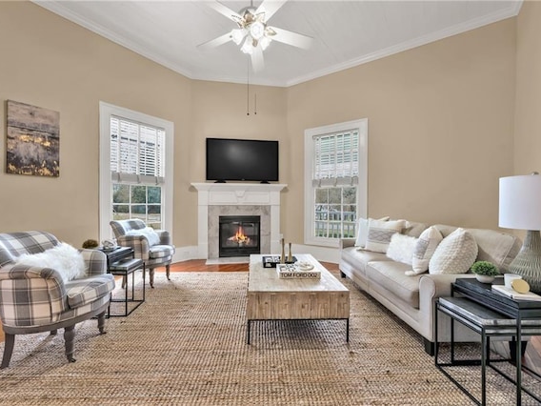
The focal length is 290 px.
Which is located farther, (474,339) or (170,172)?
(170,172)

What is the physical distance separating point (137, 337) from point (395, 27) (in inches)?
196

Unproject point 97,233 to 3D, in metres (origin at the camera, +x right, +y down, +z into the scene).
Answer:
(-2.52, 0.45, 4.13)

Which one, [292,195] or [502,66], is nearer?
[502,66]

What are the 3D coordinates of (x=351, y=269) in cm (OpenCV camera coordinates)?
(106, 86, 374)

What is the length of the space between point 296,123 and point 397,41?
2150 mm

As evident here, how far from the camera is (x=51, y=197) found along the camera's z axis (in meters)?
3.62

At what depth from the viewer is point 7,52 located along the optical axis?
10.5ft

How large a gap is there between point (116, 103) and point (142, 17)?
1277 millimetres

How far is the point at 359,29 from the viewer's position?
416 centimetres

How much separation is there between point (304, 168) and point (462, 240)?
354cm

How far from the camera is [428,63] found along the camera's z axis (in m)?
4.34

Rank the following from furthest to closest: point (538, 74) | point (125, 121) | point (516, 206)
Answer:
point (125, 121)
point (538, 74)
point (516, 206)

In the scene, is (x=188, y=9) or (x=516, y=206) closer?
(x=516, y=206)

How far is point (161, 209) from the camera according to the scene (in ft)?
16.9

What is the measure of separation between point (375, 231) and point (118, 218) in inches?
153

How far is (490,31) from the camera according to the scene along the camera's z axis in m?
3.87

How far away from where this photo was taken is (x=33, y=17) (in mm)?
3430

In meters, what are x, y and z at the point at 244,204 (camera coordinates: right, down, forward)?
(-0.53, 0.03, 5.72)

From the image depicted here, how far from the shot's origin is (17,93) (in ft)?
10.8

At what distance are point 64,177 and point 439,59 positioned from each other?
5554mm

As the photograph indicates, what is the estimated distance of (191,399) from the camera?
5.46ft

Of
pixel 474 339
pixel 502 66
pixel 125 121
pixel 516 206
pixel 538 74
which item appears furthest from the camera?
pixel 125 121
